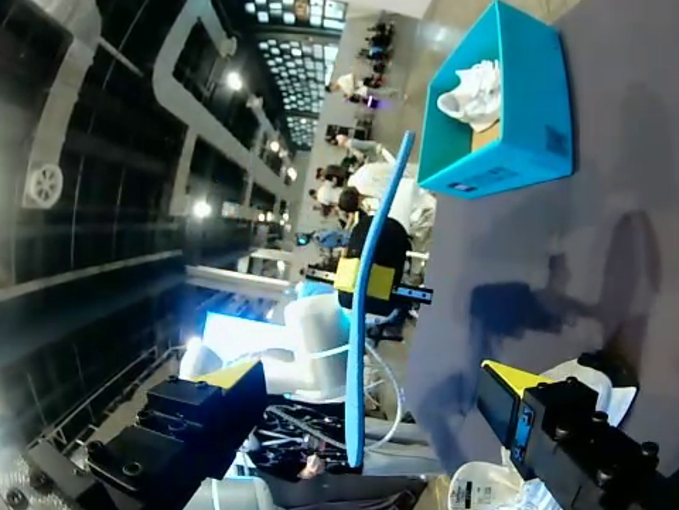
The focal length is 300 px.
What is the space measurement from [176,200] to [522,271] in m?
6.552

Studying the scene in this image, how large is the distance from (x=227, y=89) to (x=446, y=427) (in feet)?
25.105

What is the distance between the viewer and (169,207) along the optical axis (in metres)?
5.448

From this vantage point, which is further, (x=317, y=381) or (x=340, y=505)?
(x=340, y=505)

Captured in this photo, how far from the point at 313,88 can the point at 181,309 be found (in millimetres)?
6398

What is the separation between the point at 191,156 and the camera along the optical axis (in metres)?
5.721

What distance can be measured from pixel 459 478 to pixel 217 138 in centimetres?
744.9

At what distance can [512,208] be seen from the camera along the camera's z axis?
49.0cm

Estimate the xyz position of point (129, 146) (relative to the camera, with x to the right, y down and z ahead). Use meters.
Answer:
(-3.683, -1.833, 3.952)

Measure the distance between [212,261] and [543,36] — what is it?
297.77 inches

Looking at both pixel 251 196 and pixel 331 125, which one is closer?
pixel 331 125

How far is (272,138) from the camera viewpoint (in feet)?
24.497

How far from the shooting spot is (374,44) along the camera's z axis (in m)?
5.729

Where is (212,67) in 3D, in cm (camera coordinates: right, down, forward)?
(-296.4, -414.9, 528.5)

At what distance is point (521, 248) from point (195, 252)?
7.151 meters

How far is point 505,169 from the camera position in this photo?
0.401 meters

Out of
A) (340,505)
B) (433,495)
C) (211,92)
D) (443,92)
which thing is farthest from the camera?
(211,92)

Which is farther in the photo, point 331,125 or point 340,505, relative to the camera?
point 331,125

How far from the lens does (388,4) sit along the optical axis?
13.689ft

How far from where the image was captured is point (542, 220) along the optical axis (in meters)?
0.397

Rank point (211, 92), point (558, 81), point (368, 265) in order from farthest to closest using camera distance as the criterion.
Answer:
point (211, 92) > point (558, 81) > point (368, 265)

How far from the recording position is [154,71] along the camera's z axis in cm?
378.4

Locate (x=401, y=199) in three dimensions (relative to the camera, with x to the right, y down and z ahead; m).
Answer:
(0.349, -0.322, 1.662)
